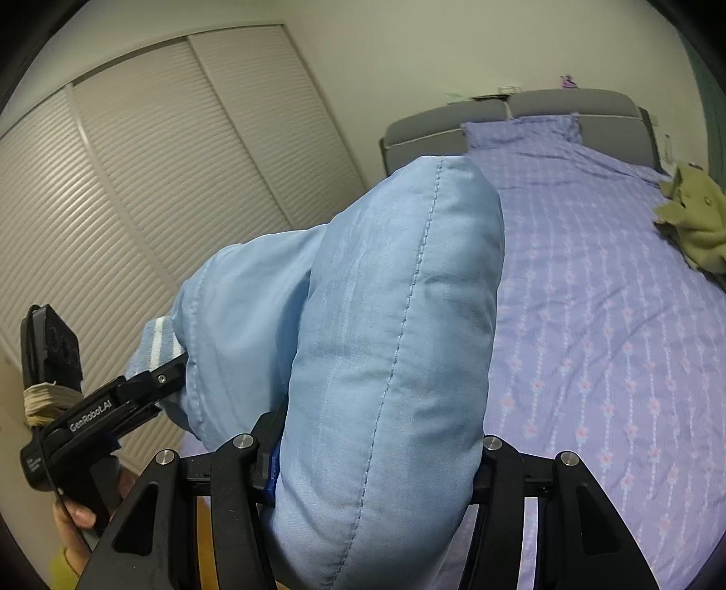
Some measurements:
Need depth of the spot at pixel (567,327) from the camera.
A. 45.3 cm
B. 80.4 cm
A
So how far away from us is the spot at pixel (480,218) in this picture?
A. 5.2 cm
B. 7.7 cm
B
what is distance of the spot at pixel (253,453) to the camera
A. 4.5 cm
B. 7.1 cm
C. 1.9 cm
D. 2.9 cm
B
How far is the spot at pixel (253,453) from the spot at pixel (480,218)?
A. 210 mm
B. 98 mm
B
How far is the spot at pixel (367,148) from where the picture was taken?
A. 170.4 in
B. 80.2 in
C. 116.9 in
B
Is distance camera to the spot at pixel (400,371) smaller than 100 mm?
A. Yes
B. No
A
